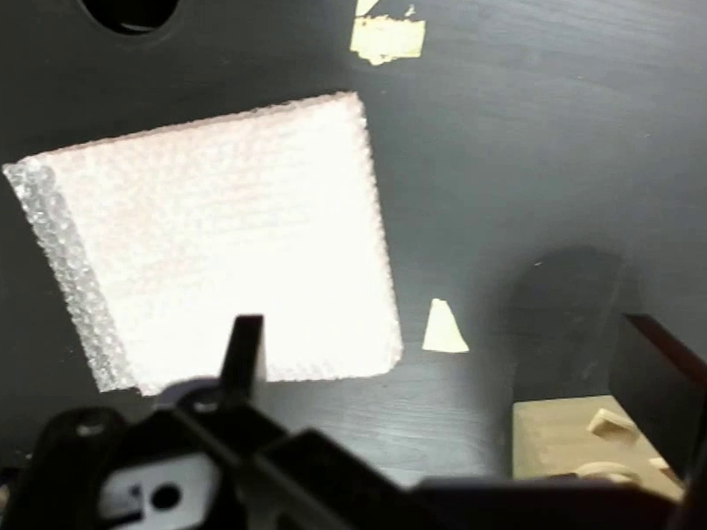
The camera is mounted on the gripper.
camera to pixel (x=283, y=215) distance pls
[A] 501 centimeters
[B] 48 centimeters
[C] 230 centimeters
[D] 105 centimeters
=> B
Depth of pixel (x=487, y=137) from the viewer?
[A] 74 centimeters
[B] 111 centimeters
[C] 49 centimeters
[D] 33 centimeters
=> C
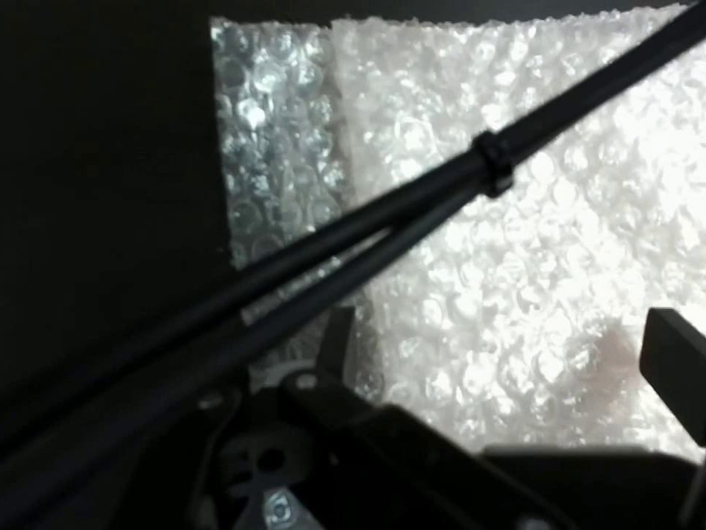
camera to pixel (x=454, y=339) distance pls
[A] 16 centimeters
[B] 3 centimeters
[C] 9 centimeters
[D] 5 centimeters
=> A
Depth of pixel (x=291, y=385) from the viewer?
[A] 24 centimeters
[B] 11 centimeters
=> B
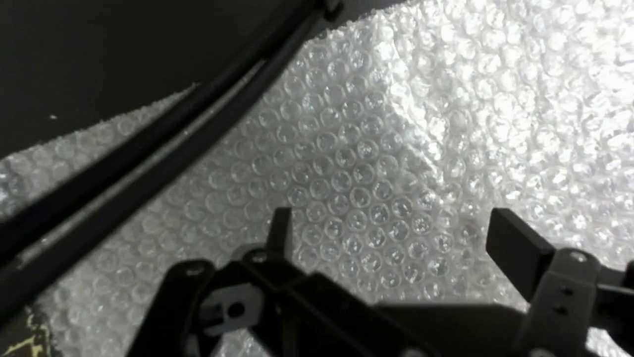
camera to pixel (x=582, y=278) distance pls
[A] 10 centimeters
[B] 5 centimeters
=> A
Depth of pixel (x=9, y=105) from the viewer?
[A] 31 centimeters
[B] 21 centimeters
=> B
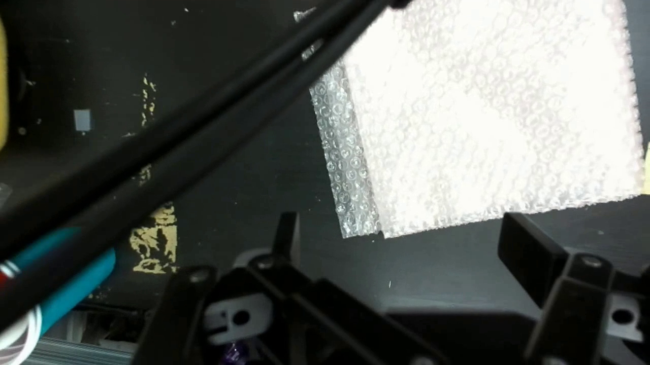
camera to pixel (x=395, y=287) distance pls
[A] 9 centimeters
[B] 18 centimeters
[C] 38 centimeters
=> C
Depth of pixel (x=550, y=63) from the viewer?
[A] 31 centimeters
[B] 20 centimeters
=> A
